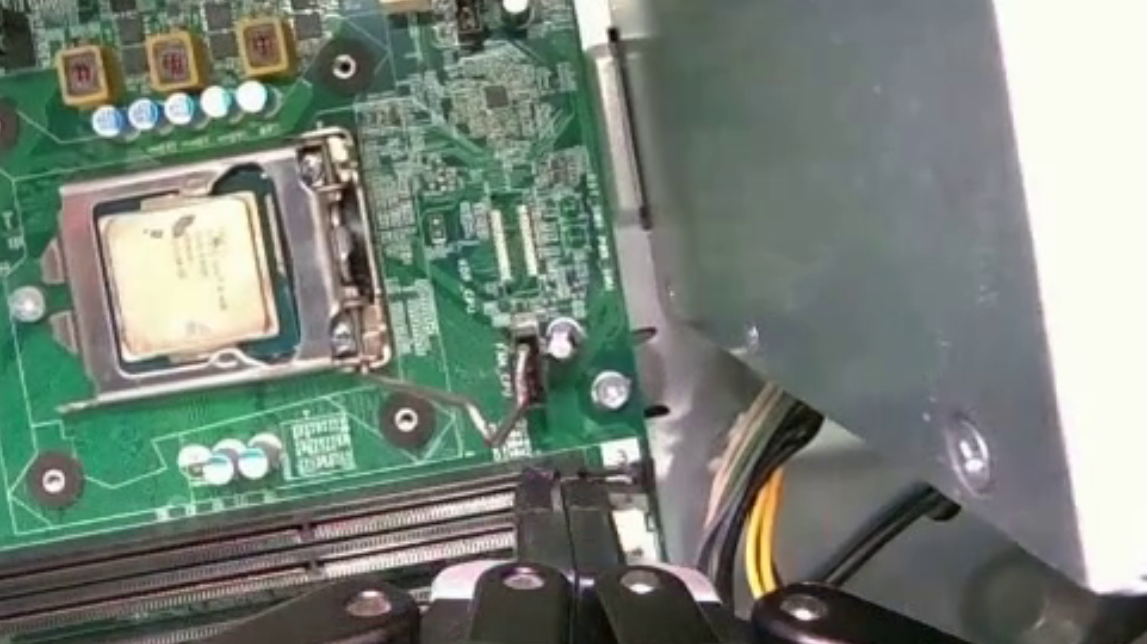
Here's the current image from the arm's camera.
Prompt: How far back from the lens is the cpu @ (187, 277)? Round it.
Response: 19 cm.

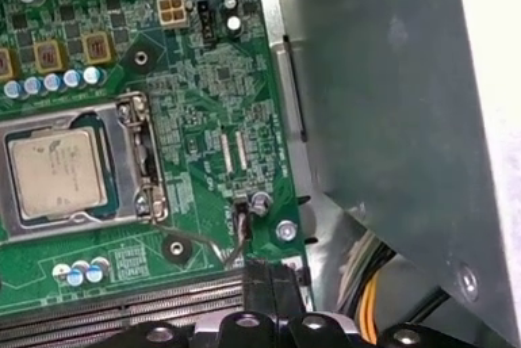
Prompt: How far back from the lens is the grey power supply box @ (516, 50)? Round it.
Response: 7 cm.

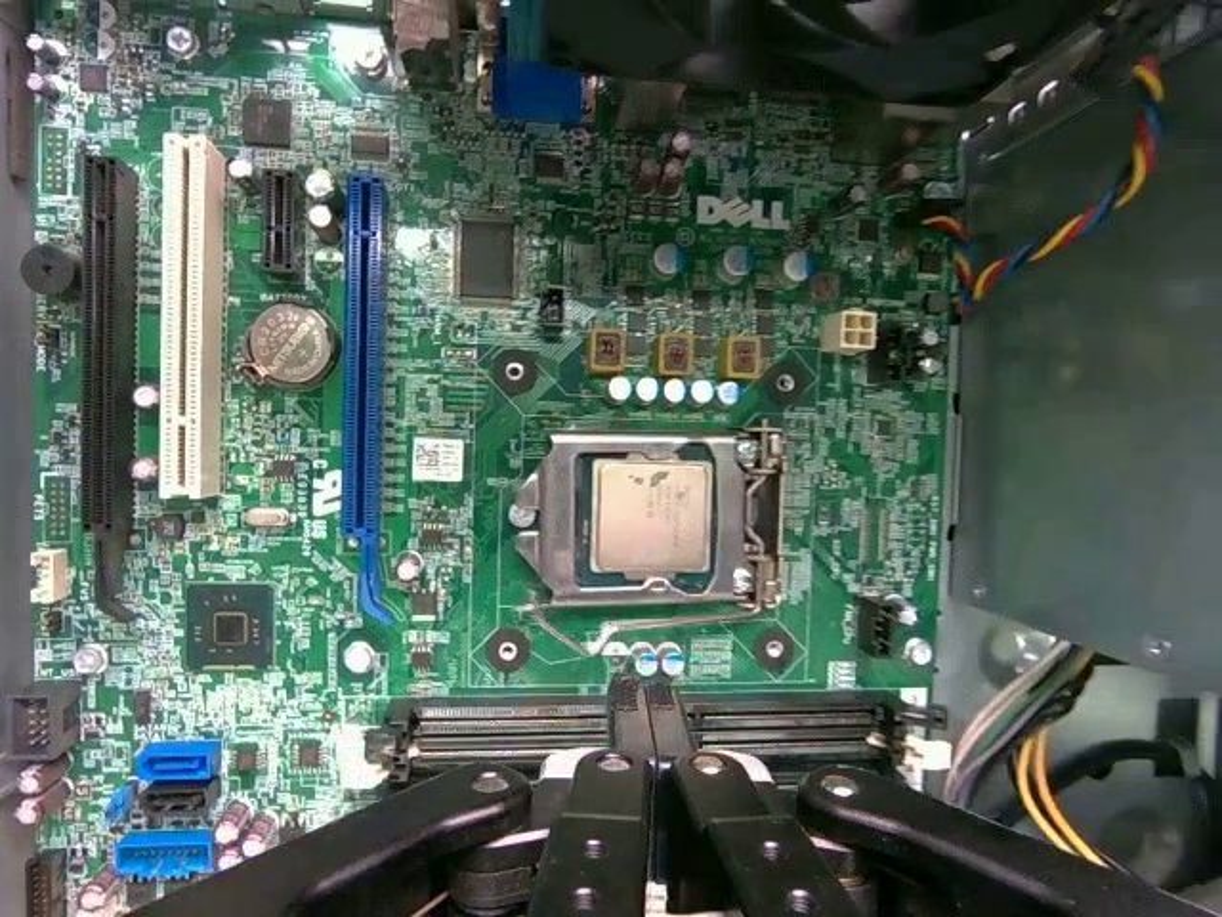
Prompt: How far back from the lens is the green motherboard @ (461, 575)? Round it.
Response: 20 cm.

